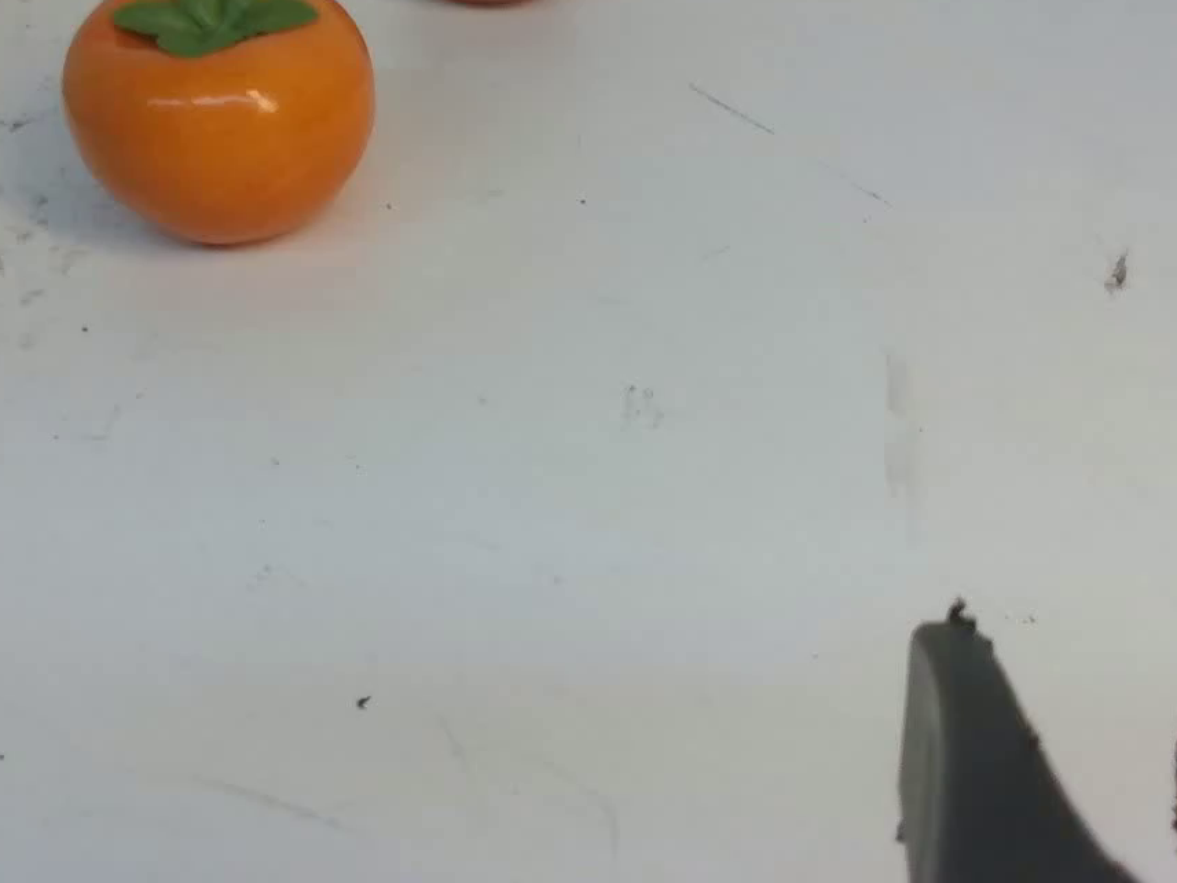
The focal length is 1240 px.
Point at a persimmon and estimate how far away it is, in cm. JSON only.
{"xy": [217, 114], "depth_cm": 32.1}
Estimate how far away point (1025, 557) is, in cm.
28.6
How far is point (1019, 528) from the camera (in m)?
0.292
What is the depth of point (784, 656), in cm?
26.3
